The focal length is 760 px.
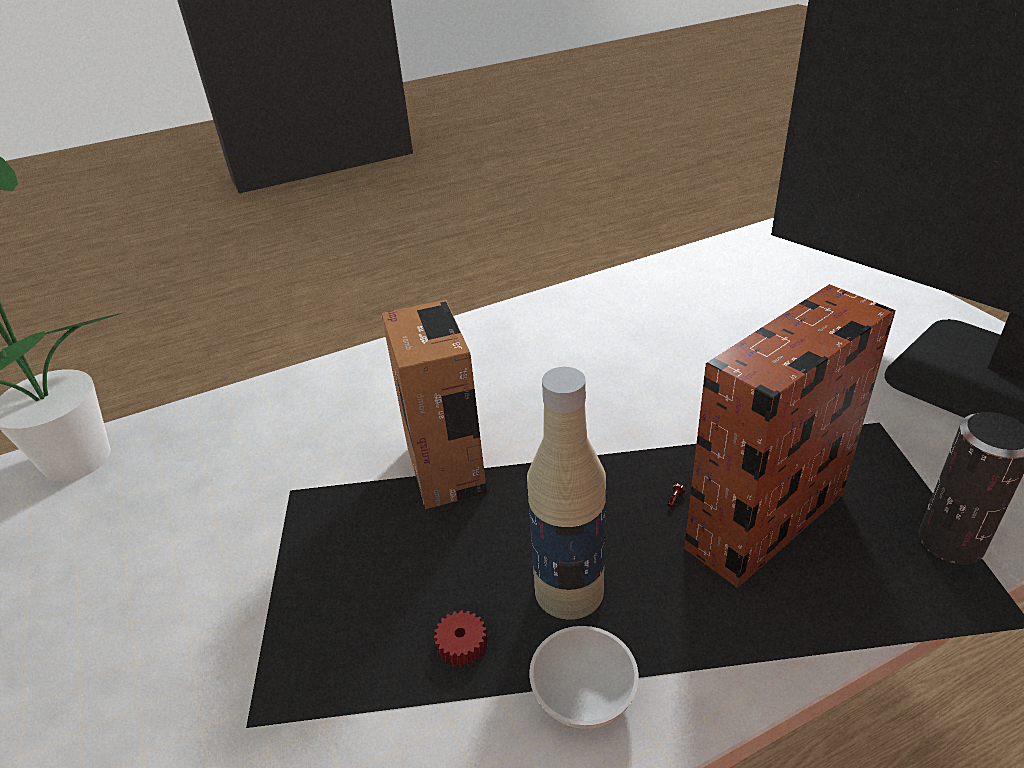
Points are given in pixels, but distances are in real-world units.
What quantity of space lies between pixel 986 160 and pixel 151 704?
0.902 meters

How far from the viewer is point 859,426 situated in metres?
0.669

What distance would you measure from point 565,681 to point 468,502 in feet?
0.708

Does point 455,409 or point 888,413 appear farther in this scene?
point 888,413

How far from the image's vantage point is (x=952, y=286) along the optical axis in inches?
32.63

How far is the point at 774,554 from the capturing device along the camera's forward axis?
0.674m

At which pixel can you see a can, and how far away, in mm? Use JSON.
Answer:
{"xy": [974, 488], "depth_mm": 602}

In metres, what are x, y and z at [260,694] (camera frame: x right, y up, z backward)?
(-0.199, -0.246, -0.600)

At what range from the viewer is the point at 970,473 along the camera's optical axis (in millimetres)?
599

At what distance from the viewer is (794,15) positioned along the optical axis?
5.632m

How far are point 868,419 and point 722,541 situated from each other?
11.19 inches

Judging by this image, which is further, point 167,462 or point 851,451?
point 167,462

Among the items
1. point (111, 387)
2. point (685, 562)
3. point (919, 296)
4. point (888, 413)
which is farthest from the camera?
point (111, 387)

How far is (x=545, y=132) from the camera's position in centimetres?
399.4

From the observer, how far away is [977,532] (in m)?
0.626

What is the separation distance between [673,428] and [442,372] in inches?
11.49

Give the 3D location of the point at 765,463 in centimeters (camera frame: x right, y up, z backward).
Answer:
(18.9, -5.9, -56.6)

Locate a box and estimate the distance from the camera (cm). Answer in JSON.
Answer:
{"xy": [781, 428], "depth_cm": 55.6}

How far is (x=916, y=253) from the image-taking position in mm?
841
